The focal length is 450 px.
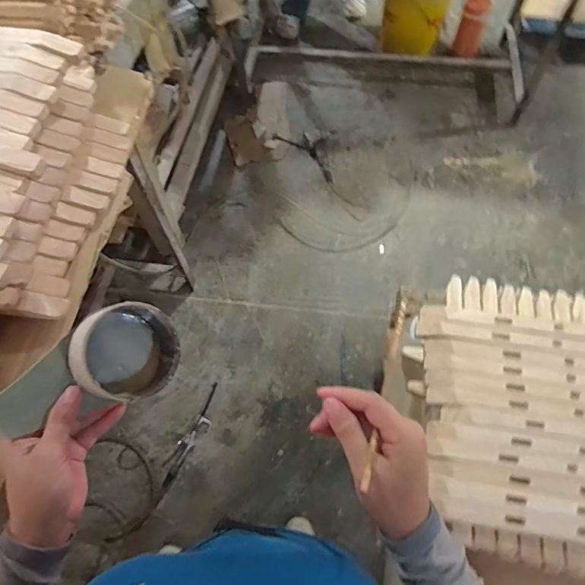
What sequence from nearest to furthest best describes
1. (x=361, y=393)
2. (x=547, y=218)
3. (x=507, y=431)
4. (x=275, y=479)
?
(x=361, y=393) → (x=507, y=431) → (x=275, y=479) → (x=547, y=218)

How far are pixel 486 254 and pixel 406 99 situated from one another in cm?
82.8

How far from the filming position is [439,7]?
1.939 m

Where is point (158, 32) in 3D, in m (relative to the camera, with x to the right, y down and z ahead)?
(-0.374, -0.725, 1.259)

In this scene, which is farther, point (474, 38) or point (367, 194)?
point (474, 38)

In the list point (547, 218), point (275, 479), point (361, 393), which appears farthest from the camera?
point (547, 218)

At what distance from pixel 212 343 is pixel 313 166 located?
93.6 centimetres

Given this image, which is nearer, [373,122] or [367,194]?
[367,194]

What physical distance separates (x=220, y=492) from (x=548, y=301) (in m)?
1.029

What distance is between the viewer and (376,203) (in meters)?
1.766

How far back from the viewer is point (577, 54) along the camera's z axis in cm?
208.0

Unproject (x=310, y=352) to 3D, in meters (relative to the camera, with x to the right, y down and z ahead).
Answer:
(0.060, 0.204, 1.530)

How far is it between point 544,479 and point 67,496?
81.5cm

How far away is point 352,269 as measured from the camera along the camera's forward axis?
1.672 m

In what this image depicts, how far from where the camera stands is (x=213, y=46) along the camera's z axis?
186.9 cm

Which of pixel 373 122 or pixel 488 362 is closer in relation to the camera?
pixel 488 362

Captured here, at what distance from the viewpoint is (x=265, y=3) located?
2244mm

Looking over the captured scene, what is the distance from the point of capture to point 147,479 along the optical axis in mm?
1335

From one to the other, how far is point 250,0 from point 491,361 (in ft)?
6.857

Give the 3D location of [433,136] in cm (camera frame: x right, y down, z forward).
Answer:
(60.7, -67.2, 194.6)

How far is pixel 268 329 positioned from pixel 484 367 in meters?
0.791

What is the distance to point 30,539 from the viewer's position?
34.1 centimetres

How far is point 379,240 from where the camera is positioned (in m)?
1.715
